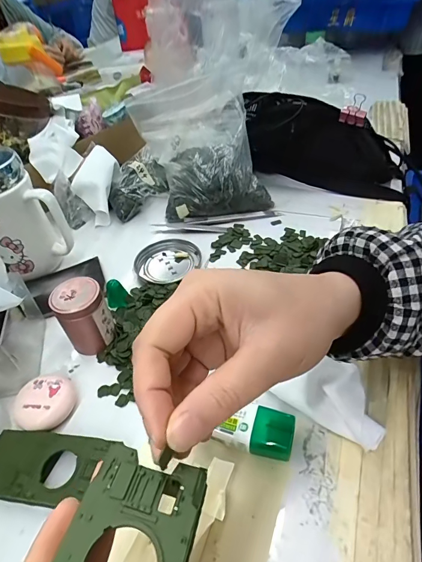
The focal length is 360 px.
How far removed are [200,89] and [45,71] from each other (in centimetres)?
52.7

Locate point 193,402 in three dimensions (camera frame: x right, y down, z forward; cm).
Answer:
(-0.7, 5.1, 14.9)

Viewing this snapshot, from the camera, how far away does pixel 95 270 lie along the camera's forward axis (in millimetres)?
430

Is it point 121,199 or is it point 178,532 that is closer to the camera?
point 178,532

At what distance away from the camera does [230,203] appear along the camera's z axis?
18.76 inches

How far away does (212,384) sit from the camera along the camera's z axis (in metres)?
0.15

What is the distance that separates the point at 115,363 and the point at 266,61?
20.47 inches

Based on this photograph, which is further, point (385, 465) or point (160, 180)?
point (160, 180)

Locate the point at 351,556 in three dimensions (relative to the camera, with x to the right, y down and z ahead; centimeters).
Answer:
(8.7, 17.1, 22.0)

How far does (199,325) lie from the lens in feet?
0.56

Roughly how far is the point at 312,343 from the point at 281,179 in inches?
16.79

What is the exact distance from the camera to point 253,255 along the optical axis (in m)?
0.43

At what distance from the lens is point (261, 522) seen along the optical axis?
0.24 m

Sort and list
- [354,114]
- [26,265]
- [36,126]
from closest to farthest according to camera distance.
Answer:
1. [26,265]
2. [354,114]
3. [36,126]

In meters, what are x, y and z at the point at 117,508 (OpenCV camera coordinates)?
(-0.037, 0.089, 0.139)

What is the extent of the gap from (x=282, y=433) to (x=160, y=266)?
0.25m

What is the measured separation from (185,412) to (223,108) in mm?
444

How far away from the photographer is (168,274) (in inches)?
16.65

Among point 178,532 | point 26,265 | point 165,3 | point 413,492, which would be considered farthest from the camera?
point 165,3

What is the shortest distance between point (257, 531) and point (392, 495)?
95mm

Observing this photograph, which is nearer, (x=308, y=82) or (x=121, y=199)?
(x=121, y=199)

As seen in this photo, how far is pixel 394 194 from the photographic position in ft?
1.62

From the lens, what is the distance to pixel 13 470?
0.26m
